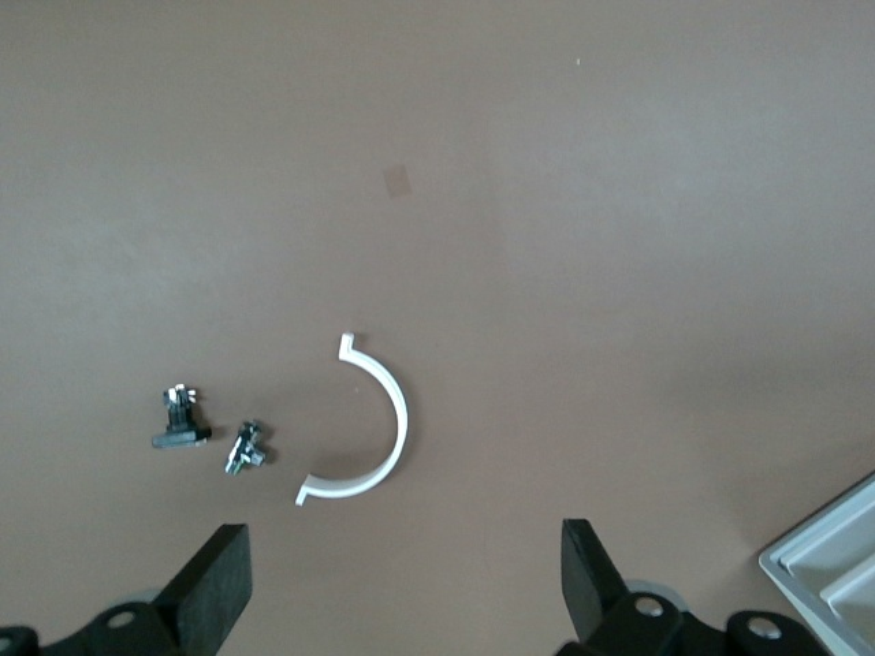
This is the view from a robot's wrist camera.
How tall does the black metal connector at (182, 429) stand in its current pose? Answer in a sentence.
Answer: I'd say 21 millimeters.
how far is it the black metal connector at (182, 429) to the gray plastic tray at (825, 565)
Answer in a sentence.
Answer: The distance is about 689 millimeters.
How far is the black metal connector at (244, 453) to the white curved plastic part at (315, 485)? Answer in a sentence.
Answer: They're about 85 millimeters apart.
